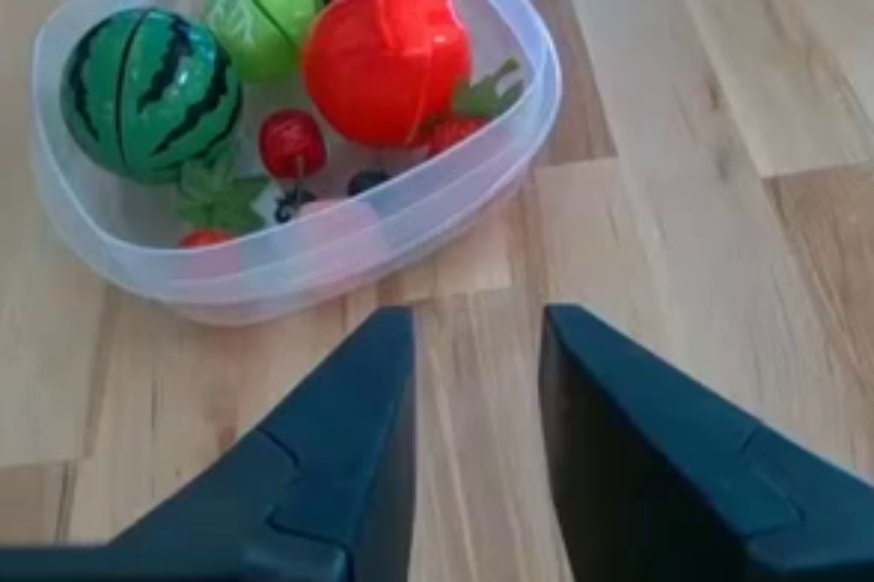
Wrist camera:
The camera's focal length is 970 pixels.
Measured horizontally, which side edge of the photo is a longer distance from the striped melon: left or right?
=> Right.
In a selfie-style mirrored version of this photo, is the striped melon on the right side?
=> Yes.
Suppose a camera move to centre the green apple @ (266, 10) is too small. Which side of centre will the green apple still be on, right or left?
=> Left.
